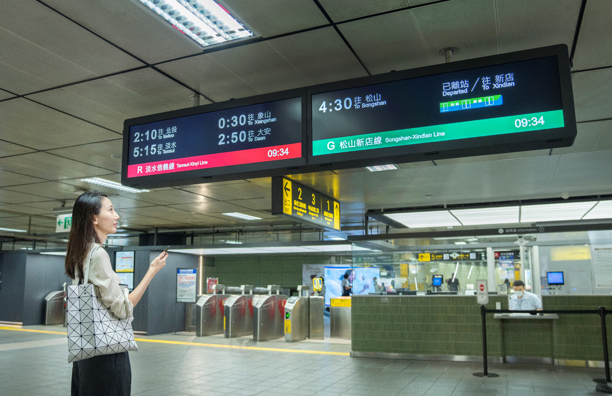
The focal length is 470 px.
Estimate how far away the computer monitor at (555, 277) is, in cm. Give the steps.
Edges: (547, 277), (563, 277)
Real size ≈ 27.8 cm
Size in pixels = 563 - 547 = 16 px
Distance from the camera = focal length × real size / size in pixels = 470 × 27.8 / 16 = 816.6 cm
